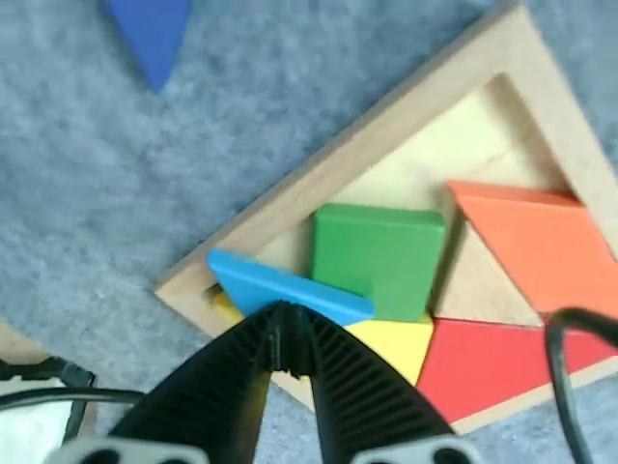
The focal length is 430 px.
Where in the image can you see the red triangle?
[492,362]

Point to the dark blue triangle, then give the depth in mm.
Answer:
(150,29), 89 mm

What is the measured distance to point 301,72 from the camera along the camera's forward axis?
102 mm

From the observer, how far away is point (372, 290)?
0.125 m

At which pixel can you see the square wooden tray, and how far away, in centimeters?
(386, 127), 10.1 centimeters

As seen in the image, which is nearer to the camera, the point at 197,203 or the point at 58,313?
the point at 197,203

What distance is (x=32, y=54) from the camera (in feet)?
0.330

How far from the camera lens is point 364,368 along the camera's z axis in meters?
0.096

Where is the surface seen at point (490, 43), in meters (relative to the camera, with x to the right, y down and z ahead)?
(0.035, -0.039, 0.091)

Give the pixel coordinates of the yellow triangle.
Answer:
(391, 342)

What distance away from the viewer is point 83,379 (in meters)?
0.166

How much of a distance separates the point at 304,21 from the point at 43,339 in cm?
13.2

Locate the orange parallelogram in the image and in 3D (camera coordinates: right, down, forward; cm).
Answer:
[531, 243], at (5.6, 0.3, 11.6)

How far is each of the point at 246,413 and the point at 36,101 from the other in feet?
0.294

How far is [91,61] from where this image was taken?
0.101 meters

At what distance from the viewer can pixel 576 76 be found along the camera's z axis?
0.102 meters

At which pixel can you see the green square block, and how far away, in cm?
(379, 253), 11.8 cm

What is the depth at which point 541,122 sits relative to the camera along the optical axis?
0.100 meters

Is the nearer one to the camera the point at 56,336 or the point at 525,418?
the point at 56,336

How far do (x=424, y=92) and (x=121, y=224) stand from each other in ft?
0.297

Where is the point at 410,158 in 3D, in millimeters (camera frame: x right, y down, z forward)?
(23, -19, 111)

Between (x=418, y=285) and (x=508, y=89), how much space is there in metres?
0.056

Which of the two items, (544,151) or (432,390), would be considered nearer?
(544,151)
